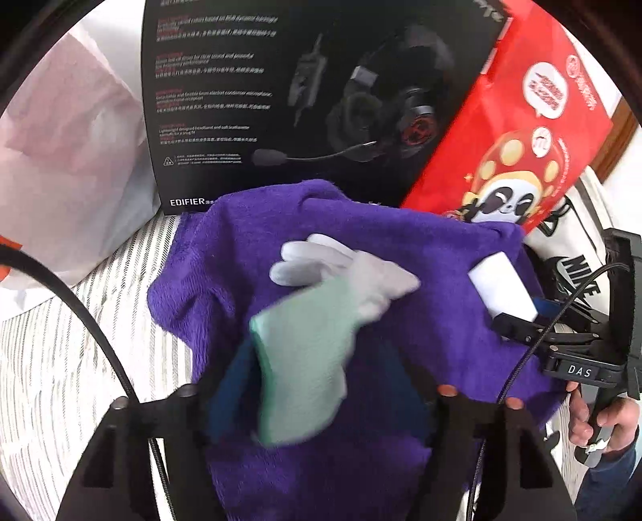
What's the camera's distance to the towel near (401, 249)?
Estimated at 19.8 centimeters.
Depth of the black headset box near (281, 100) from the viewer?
Close to 11.5 centimeters.
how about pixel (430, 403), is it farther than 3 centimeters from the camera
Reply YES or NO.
YES
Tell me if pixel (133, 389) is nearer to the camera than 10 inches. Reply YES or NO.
YES
